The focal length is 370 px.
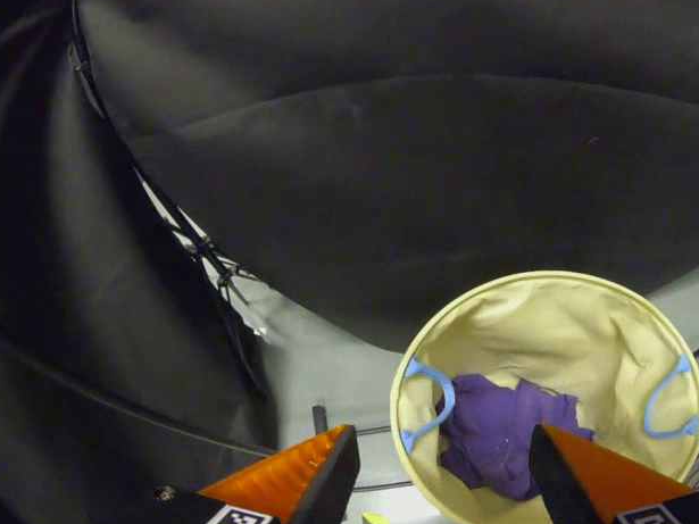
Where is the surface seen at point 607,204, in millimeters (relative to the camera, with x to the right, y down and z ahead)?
(381, -107, 440)

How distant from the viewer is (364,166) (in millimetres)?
472

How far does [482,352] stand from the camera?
56.7cm

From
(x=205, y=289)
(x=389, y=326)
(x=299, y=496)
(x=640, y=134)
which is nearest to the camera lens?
(x=299, y=496)

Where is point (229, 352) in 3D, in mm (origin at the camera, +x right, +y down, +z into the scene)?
(-263, 208, 720)

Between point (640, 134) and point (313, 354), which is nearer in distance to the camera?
point (640, 134)

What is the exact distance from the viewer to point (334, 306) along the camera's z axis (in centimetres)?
75.9

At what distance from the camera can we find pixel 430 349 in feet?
1.397

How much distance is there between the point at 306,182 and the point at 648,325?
52.1 centimetres

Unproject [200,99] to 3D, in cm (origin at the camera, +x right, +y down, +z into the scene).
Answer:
(-20.2, -22.7, 39.1)

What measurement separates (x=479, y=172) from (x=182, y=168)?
16.52 inches

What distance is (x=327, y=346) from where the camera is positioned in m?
0.937

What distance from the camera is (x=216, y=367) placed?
2.124 feet

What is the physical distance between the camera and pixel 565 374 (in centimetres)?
55.8

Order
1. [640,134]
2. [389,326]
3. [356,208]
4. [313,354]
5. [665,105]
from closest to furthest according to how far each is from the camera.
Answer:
[665,105] → [640,134] → [356,208] → [389,326] → [313,354]

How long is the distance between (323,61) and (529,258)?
48.5 cm

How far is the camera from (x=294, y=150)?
17.91 inches

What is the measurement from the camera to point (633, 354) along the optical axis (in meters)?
0.386

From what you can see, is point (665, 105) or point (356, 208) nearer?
point (665, 105)

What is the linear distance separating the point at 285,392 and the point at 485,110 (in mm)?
841

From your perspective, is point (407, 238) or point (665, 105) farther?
point (407, 238)

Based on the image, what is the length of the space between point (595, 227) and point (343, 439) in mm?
549

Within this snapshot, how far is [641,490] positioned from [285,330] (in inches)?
38.64
